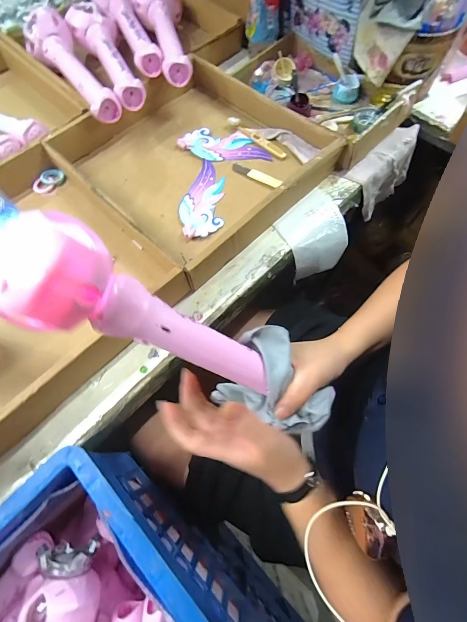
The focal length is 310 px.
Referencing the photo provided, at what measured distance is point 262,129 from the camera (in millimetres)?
570

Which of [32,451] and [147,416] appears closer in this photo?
[32,451]

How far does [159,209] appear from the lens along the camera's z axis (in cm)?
51.7

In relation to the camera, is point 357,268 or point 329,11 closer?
point 329,11

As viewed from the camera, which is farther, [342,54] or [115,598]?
[342,54]

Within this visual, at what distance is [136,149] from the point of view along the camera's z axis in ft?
1.884

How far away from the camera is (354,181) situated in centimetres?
53.1

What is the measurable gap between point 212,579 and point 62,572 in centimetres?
19.0

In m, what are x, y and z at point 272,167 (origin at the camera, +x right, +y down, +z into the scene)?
(0.070, -0.256, 0.545)

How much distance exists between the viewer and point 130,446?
524mm

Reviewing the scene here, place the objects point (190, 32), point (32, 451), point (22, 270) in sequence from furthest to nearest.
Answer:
point (190, 32) > point (32, 451) > point (22, 270)

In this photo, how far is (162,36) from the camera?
1.951ft

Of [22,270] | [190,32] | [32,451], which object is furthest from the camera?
[190,32]

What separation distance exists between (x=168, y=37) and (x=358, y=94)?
38.2 cm

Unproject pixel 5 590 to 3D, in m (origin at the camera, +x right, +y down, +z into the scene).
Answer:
(-0.315, 0.387, 0.424)

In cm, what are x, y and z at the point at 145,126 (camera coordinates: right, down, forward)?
(-17.1, -35.9, 59.6)

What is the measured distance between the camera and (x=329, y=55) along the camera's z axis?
0.600 metres

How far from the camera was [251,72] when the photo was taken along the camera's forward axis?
0.603m

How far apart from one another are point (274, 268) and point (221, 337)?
21.5 centimetres

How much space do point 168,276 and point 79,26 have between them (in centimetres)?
60.5

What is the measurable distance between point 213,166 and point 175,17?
40.8 centimetres

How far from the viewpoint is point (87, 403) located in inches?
15.64

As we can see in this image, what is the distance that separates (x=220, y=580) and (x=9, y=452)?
33.0cm
